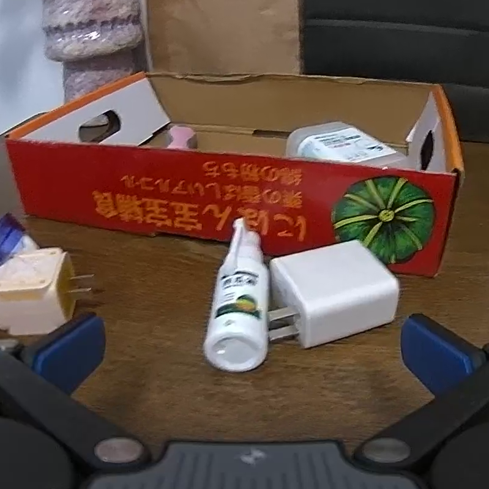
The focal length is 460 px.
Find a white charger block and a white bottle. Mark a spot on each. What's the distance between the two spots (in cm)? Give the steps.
White charger block: pixel (339, 291), depth ≈ 20.9 cm
White bottle: pixel (234, 346), depth ≈ 19.3 cm
Offset in the image plane ≈ 5.3 cm
Depth offset = 20.9 - 19.3 = 1.6 cm
Straight-line distance = √(offset in the image plane² + depth offset²) = √(5.3² + 1.6²) = 5.5 cm
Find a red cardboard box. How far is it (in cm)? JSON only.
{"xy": [122, 183], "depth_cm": 29.1}
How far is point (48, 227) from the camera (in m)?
0.328
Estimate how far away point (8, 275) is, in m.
0.219
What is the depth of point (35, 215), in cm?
34.4
